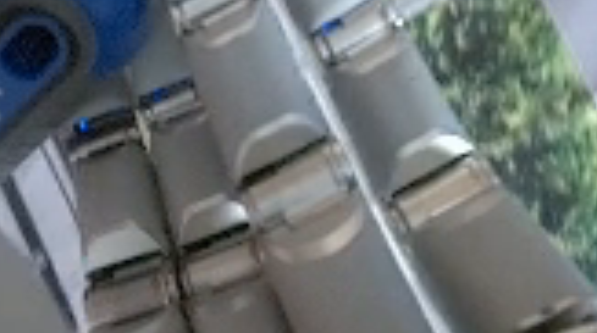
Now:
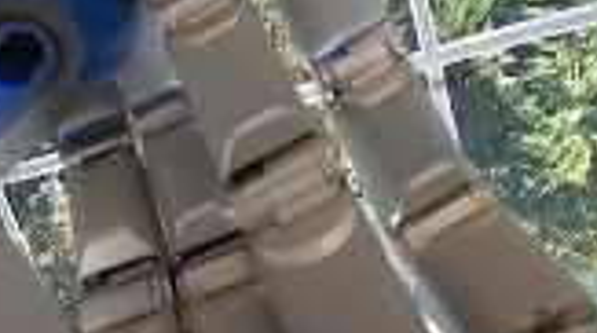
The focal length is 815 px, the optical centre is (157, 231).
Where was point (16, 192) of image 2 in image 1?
out of view
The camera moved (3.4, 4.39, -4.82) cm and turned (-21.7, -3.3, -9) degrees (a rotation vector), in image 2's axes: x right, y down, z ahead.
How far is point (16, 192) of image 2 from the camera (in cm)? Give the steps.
Same point in image 1: out of view, so can't triangulate
Depth by eye ~ 63.4 cm
